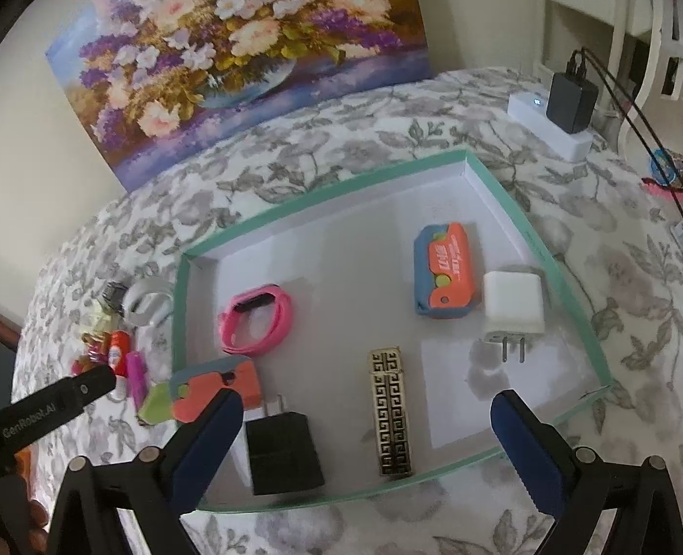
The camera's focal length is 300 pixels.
- The black charger @ (284, 452) vs the blue-orange case @ (447, 270), which is nearer the lens? Tell me briefly.
- I'd say the black charger.
- Which sits further from the lens, point (454, 357) or the teal-rimmed white tray @ (320, 191)? Tell me briefly.
- The teal-rimmed white tray @ (320, 191) is the farther one.
- How far is the flower painting @ (242, 58) from me, looking through this camera, in centimetres? No need to be exact. Tell me briefly.
- The flower painting @ (242, 58) sits about 34 cm away.
- So which is further, the gold patterned bar @ (391, 418) or the black adapter @ (571, 101)? Tell me briefly.
- The black adapter, I'd say.
